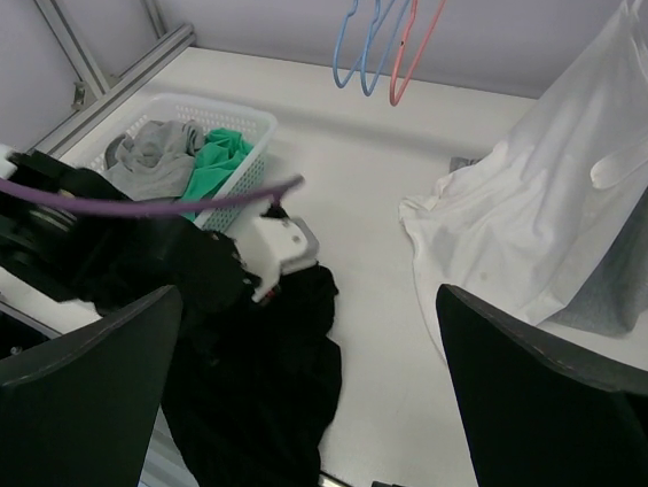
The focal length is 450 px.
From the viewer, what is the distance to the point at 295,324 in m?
0.532

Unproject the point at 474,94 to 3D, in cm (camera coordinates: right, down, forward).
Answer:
(27.7, -27.5, 83.1)

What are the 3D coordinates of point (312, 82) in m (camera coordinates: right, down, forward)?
(-0.024, -0.330, 0.911)

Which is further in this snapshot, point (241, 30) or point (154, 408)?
point (241, 30)

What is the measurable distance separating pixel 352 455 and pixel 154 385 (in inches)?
15.68

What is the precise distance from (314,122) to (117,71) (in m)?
0.524

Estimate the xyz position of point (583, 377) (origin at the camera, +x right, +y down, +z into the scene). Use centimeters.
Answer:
(4.3, 2.2, 7.5)

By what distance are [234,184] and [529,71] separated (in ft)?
1.899

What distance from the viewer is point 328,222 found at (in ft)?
2.204

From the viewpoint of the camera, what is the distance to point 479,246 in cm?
57.3

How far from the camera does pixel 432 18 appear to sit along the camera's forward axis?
0.806m

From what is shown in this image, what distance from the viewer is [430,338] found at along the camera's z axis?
21.29 inches

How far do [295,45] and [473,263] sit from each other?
0.661 meters

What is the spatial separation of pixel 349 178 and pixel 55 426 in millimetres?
669

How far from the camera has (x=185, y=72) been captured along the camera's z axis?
0.993 meters

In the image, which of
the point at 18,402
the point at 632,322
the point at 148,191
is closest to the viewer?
the point at 18,402

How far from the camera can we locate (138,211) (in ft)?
0.906

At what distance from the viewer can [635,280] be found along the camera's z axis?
0.474 metres

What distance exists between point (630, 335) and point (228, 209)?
531 millimetres

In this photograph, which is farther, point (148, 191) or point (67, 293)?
point (148, 191)

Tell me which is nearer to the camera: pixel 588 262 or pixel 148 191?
pixel 588 262

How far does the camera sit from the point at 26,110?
0.844 meters

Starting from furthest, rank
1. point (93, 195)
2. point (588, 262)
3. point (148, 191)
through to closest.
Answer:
point (148, 191) > point (588, 262) > point (93, 195)
